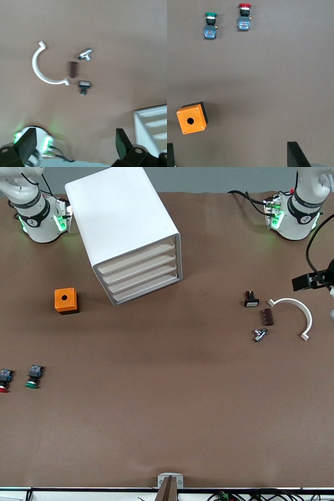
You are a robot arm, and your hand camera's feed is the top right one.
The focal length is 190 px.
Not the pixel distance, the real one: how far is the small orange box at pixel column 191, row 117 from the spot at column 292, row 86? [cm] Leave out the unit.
34.1
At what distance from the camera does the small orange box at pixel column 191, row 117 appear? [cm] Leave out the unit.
59.8
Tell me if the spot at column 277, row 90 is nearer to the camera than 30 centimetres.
Nope
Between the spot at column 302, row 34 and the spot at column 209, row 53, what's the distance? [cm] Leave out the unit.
30.4
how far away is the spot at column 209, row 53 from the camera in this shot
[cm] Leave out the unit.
62.0
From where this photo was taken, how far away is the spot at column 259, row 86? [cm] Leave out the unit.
64.5
